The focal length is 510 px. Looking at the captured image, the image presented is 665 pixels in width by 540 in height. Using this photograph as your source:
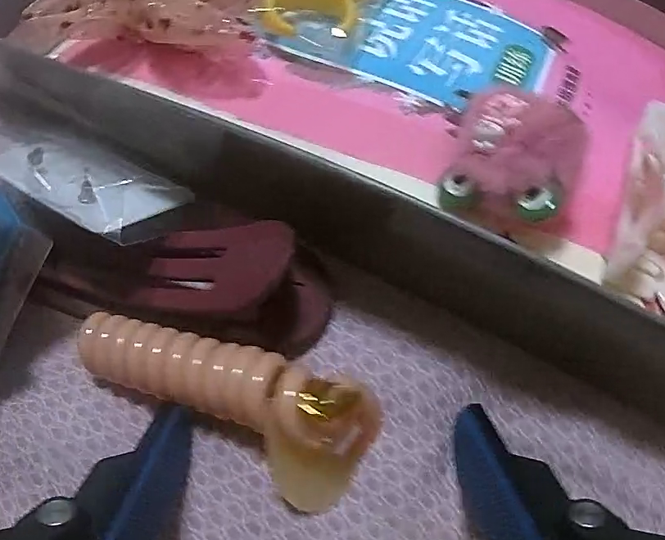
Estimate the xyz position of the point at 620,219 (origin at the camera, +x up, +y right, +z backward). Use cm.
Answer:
(1.6, 8.8, -13.6)

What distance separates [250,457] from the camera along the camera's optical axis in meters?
0.110

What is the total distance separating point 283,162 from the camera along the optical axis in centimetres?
11.0

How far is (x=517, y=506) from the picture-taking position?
77mm

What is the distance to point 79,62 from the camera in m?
0.181

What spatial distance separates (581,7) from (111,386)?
0.283 meters

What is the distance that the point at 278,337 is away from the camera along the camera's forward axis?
122 millimetres

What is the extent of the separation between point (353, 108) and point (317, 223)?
62 millimetres

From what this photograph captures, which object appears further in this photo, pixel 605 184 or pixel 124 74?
pixel 124 74

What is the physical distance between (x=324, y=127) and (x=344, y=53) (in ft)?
0.140

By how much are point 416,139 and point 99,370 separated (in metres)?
0.117

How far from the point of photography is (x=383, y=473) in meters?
0.108

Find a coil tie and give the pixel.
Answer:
(196,368)

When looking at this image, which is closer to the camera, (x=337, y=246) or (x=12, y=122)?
(x=337, y=246)

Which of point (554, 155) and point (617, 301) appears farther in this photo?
point (554, 155)

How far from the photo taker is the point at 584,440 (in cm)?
11.0

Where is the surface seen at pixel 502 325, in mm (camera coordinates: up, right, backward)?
(-13, 41, -117)

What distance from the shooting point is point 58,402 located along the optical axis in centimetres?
11.3
